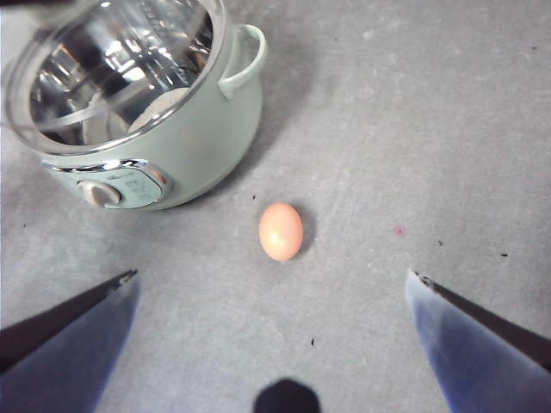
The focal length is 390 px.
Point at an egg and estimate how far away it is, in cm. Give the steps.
Location: (281, 231)
Endpoints: (281, 202), (281, 261)
Apparent size = 261 − 202 = 59 px
Physical size ≈ 5.7 cm
Depth = focal length × physical size ÷ apparent size = 390 × 5.7 ÷ 59 = 37.7 cm
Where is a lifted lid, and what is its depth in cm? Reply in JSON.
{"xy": [113, 60], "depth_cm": 45.4}
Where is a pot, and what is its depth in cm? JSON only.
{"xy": [173, 146], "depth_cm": 35.1}
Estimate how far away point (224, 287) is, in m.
0.395
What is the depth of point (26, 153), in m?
0.549
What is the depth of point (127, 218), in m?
0.461
